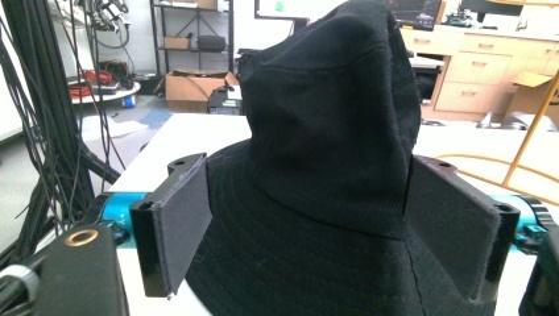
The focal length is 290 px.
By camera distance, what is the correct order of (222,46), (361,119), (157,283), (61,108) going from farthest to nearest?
1. (222,46)
2. (61,108)
3. (361,119)
4. (157,283)

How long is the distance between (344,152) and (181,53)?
3.128m

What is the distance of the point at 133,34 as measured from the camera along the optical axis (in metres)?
2.748

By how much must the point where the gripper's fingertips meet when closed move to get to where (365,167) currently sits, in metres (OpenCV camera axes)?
(0.032, -0.003, 0.026)

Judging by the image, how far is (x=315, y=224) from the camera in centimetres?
14.9

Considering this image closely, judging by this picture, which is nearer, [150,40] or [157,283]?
[157,283]

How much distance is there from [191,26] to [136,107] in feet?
3.496

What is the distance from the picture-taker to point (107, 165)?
1.120m

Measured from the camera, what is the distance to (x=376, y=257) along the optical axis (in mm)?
130

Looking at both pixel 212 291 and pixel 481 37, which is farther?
pixel 481 37

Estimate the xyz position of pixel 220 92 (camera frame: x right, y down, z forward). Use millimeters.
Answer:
(-349, -388, 1700)

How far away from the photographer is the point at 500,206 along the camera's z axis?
69 mm

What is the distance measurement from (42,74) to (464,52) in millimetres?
3044

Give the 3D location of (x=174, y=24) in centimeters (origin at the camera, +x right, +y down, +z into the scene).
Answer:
(-107.1, -136.7, 290.5)

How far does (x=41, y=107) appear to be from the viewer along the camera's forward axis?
93.0 centimetres

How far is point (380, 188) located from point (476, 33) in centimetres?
315.5

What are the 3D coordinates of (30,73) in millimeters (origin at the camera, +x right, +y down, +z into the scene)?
(-775, -265, 886)

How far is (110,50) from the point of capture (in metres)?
2.738

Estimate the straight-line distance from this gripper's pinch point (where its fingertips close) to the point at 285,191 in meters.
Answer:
0.055

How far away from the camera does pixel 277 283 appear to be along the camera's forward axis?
142 mm

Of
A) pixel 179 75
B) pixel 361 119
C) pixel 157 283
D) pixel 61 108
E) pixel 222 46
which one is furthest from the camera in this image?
pixel 222 46

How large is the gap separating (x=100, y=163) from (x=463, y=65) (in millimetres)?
2977

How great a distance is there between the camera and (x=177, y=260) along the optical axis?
76 millimetres

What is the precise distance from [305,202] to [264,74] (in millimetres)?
80

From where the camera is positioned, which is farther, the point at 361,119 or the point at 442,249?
the point at 361,119

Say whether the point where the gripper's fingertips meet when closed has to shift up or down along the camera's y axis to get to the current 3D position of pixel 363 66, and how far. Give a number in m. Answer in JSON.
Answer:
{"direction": "up", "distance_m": 0.051}

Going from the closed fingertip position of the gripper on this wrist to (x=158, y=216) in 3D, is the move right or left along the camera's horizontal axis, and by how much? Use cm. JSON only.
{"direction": "left", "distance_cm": 3.8}
